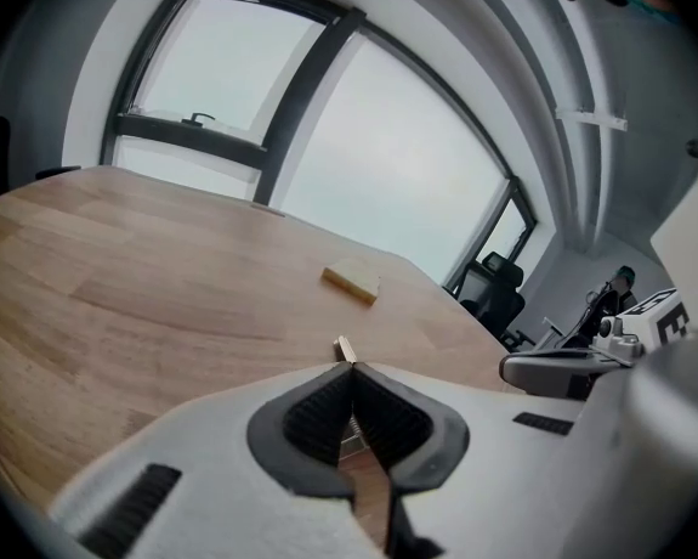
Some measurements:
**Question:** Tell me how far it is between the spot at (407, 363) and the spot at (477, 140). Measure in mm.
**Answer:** That's roughly 1577 mm.

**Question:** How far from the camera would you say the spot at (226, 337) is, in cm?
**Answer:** 15.3 cm or so.

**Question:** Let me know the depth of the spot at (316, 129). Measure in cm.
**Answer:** Looks like 73.1 cm.

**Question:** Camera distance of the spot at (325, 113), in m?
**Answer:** The depth is 0.696 m.

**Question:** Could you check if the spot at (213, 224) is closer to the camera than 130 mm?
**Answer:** Nope

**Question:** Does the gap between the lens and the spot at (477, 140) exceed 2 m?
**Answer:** Nope

